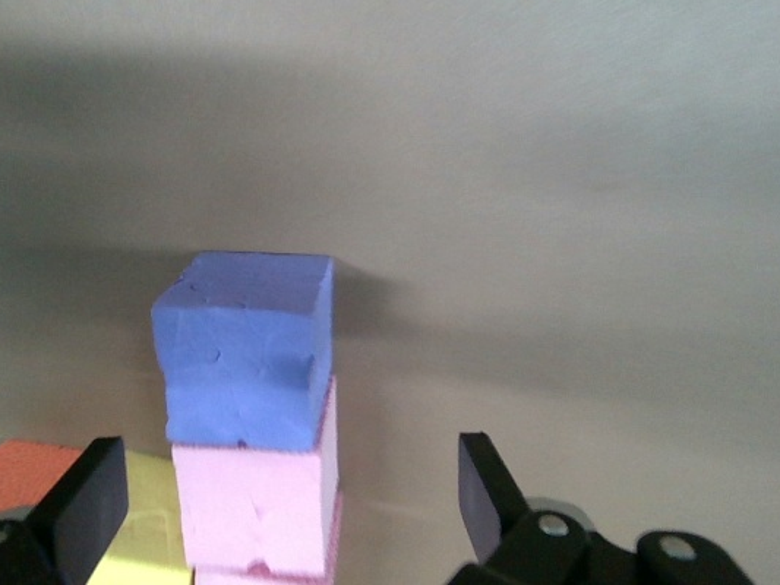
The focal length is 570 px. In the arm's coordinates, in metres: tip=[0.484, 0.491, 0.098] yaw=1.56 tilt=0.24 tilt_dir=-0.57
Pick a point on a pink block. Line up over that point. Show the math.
Pink block: at (256, 489)
Going straight down, the gripper lands at: (317, 356)
Offset right in the image ~ -0.024 m
Offset up in the image ~ -0.059 m
Image right, in the arm's axes = (cos(yaw), sin(yaw)) = (cos(1.56), sin(1.56)) = (0.011, 1.000)
Image up, in the arm's axes = (-sin(yaw), cos(yaw)) = (-1.000, 0.011)
Move = offset right * image right + offset up * image up = -0.024 * (0.011, 1.000) + (-0.059) * (-1.000, 0.011) = (0.059, -0.025) m
New position = tip + move = (0.484, 0.491) + (0.059, -0.025) = (0.543, 0.466) m
Length of the move = sqrt(0.059**2 + (-0.025)**2) = 0.064 m
Lined up already (within 0.02 m)? 0.064 >= 0.02, so no
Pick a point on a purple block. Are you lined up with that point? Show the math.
Purple block: at (248, 344)
Going straight down, the gripper lands at: (317, 356)
Offset right in the image ~ -0.024 m
Offset up in the image ~ 0.007 m
Image right, in the arm's axes = (cos(yaw), sin(yaw)) = (cos(1.56), sin(1.56)) = (0.011, 1.000)
Image up, in the arm's axes = (-sin(yaw), cos(yaw)) = (-1.000, 0.011)
Move = offset right * image right + offset up * image up = -0.024 * (0.011, 1.000) + 0.007 * (-1.000, 0.011) = (-0.007, -0.024) m
New position = tip + move = (0.484, 0.491) + (-0.007, -0.024) = (0.477, 0.467) m
Length of the move = sqrt((-0.007)**2 + (-0.024)**2) = 0.025 m
Lined up (within 0.02 m)? 0.025 >= 0.02, so no
